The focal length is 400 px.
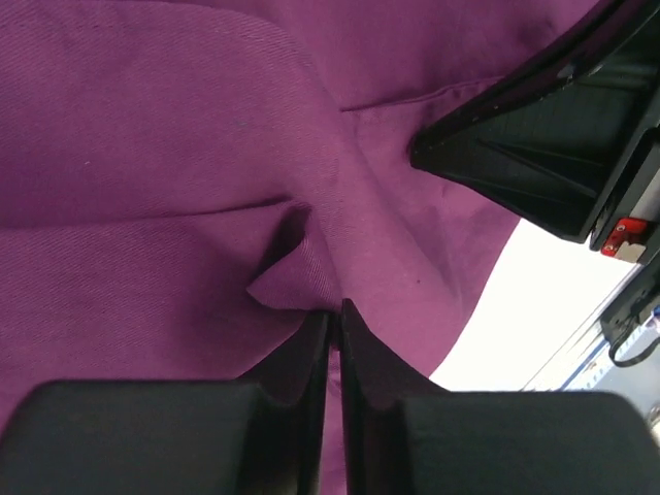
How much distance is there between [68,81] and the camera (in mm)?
116

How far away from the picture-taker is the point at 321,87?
14.0 cm

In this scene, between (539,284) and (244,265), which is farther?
(539,284)

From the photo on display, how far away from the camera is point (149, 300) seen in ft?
0.474

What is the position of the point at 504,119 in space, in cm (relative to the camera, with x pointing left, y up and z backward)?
(-6.0, 4.7, -14.3)

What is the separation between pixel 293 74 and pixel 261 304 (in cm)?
8.4

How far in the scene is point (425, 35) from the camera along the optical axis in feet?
0.581

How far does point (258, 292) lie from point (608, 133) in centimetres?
12.8

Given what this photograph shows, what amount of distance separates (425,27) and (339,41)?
0.043m

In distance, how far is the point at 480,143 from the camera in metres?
0.156

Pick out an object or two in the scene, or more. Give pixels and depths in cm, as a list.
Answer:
- fabric (299, 278): 13.5 cm

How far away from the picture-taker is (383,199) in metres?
0.165

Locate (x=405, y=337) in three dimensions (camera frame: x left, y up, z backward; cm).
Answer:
(-3.3, -4.2, -19.3)

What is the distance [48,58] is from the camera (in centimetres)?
11.1

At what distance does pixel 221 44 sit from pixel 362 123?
7.0 cm

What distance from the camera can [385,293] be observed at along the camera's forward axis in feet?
0.575

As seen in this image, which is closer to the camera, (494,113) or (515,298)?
(494,113)

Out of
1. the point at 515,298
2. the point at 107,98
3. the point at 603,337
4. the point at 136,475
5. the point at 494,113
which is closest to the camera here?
the point at 136,475
